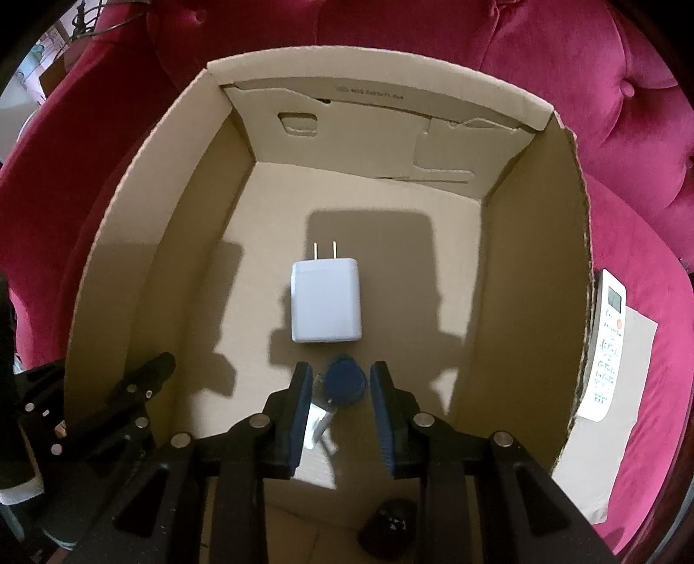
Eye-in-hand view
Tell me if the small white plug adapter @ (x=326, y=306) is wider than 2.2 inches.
no
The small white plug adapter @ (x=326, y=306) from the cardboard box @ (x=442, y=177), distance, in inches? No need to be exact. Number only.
5
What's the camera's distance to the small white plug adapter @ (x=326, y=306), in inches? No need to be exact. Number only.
6
